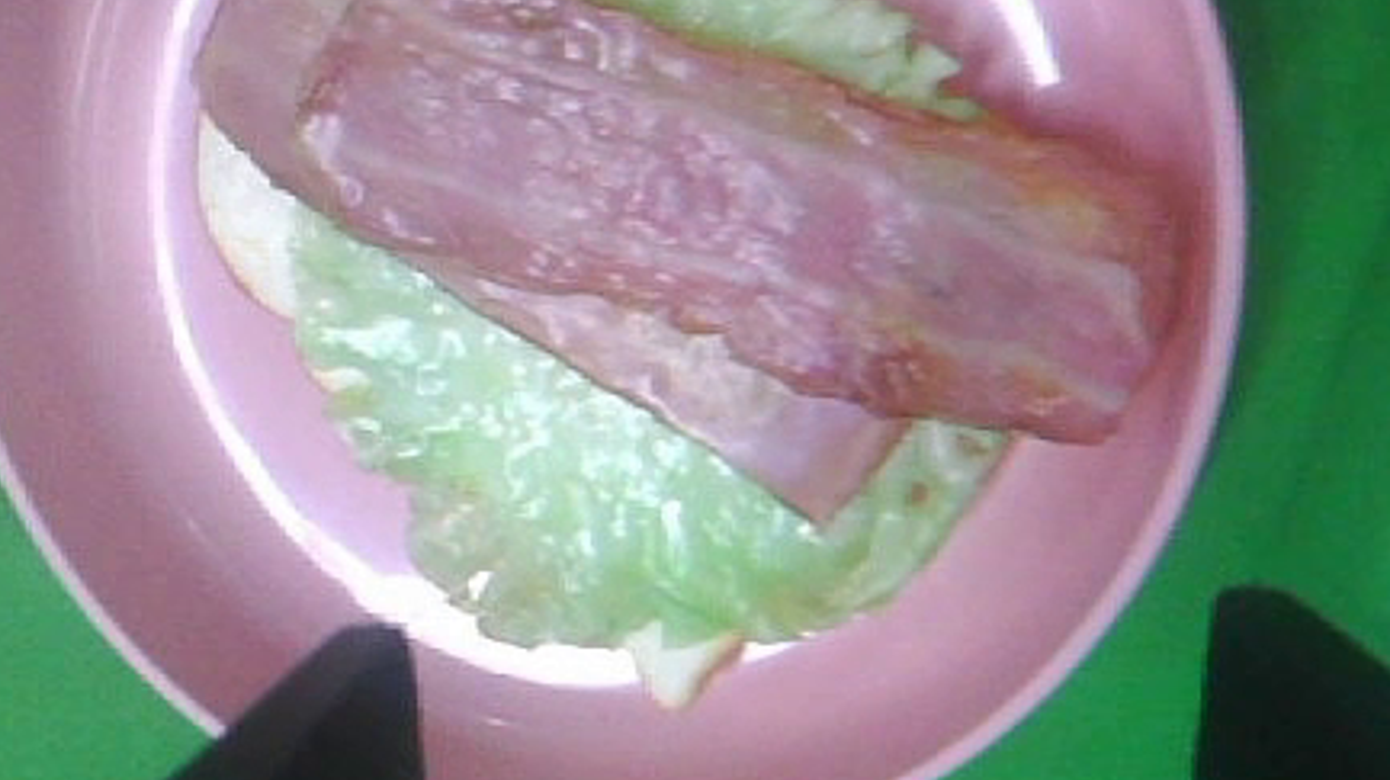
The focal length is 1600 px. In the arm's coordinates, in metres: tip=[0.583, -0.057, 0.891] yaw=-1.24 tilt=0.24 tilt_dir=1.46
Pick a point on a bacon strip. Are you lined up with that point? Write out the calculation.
Bacon strip: at (900, 261)
Going straight down, the gripper lands at: (950, 309)
Gap right in the image ≈ -0.007 m
Gap up in the image ≈ 0.007 m
Image right, in the arm's axes = (cos(yaw), sin(yaw)) = (cos(-1.24), sin(-1.24)) = (0.325, -0.946)
Image up, in the arm's axes = (-sin(yaw), cos(yaw)) = (0.946, 0.325)
Move = gap right · image right + gap up · image up = -0.007 · (0.325, -0.946) + 0.007 · (0.946, 0.325) = (0.004, 0.009) m
New position = tip + move = (0.583, -0.057) + (0.004, 0.009) = (0.587, -0.048) m
Distance to move = √(0.004² + 0.009²) = 0.010 m
Lined up (within 0.02 m)? 0.010 < 0.02, so yes
